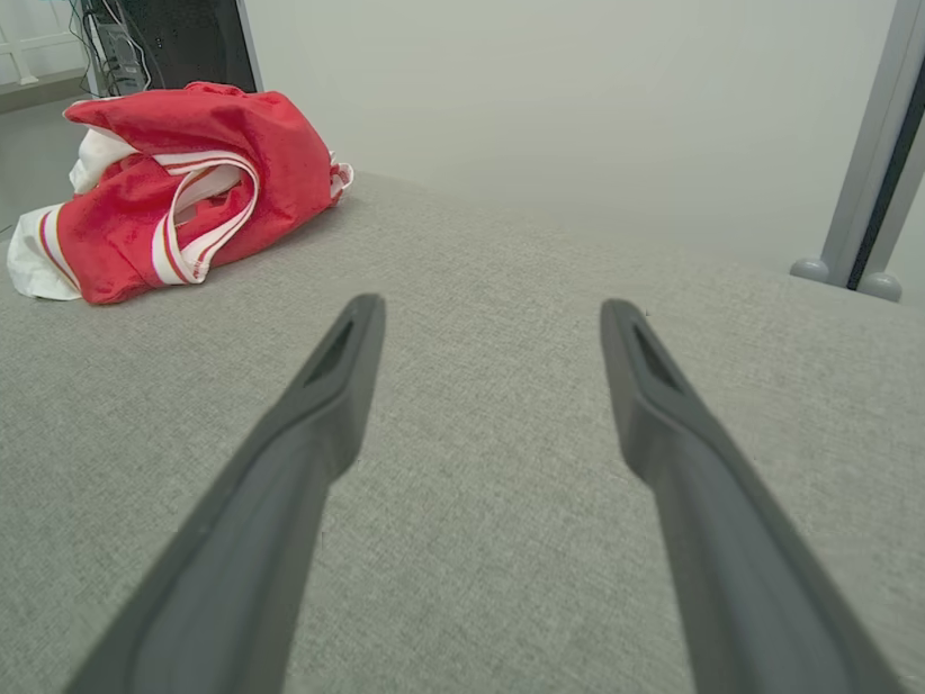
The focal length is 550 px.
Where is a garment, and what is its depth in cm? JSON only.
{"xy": [204, 172], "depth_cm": 37.5}
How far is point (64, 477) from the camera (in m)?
0.227
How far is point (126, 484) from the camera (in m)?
0.222
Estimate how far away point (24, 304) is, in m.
0.340
